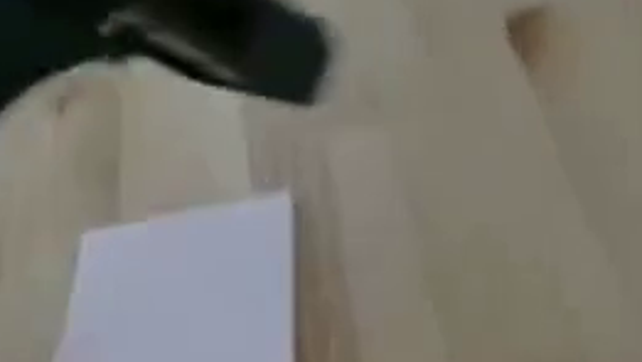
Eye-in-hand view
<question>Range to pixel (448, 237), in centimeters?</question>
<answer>Around 23.2 centimeters.</answer>
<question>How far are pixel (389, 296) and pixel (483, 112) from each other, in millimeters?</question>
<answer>Around 72 millimeters.</answer>
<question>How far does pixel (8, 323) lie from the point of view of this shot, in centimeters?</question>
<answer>Around 24.7 centimeters.</answer>
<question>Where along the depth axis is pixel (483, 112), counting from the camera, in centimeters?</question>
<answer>Around 26.1 centimeters.</answer>
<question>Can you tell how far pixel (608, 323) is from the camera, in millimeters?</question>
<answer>Around 204 millimeters.</answer>
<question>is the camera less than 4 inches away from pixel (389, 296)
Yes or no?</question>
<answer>No.</answer>
